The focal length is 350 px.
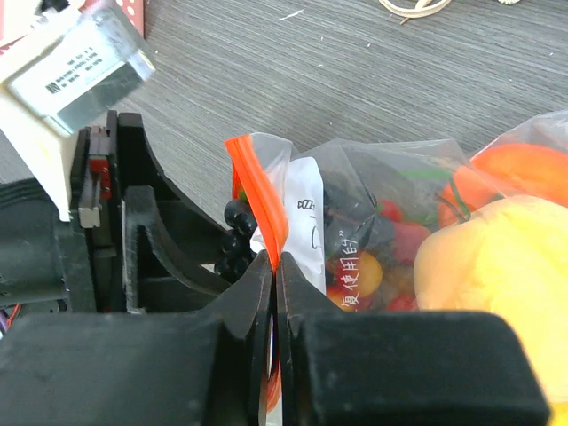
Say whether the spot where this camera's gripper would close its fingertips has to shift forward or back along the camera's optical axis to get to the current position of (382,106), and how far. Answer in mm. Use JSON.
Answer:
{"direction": "forward", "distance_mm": 129}

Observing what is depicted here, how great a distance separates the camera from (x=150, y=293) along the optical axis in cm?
15.0

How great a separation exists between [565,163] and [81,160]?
273mm

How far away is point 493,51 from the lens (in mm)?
249

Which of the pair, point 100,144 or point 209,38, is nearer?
point 100,144

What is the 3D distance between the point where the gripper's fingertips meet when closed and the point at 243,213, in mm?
50

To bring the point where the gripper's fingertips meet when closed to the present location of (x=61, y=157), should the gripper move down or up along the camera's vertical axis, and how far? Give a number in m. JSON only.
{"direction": "up", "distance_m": 0.039}

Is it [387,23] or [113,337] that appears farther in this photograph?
[387,23]

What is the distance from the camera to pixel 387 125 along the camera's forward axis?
0.903 feet

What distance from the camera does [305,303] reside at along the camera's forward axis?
0.088 metres

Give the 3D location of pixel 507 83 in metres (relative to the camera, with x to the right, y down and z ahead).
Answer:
(0.161, -0.094, 0.244)

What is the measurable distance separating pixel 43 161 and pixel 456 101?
0.262m

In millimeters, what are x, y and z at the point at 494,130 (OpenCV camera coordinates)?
(153, -61, 245)

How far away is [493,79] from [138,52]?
0.803ft

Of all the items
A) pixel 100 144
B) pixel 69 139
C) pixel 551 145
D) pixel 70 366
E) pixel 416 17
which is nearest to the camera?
pixel 70 366

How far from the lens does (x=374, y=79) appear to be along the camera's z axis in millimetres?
282

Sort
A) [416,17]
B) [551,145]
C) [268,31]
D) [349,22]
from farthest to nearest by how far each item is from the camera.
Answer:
[268,31], [349,22], [416,17], [551,145]

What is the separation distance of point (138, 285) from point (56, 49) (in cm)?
8.9

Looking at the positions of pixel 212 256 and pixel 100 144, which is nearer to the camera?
pixel 100 144

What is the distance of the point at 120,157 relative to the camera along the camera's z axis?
0.612 ft

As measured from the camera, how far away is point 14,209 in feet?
0.466

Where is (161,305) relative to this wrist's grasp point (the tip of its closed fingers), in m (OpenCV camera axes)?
(-0.051, 0.022, 0.007)

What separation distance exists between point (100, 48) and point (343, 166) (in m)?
0.208

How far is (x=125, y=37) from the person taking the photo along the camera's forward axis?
0.366ft

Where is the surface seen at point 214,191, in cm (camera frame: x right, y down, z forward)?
(-6.3, -2.5, 33.7)

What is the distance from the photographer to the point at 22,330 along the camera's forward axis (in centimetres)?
3.4

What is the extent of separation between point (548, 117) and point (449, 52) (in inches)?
3.26
